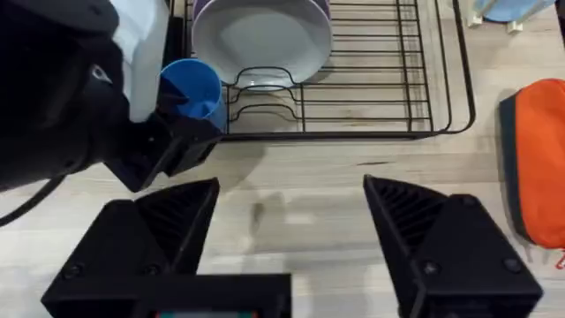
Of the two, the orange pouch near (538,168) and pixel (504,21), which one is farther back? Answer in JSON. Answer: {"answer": "pixel (504,21)"}
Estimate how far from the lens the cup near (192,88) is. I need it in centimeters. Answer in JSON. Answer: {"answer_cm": 41.9}
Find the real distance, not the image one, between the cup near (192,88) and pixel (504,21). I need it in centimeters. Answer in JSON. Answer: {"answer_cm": 50.8}
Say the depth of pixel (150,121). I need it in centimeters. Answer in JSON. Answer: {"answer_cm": 22.8}
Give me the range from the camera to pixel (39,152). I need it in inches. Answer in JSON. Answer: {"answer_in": 6.1}
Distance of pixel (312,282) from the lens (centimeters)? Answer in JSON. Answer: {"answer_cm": 43.8}
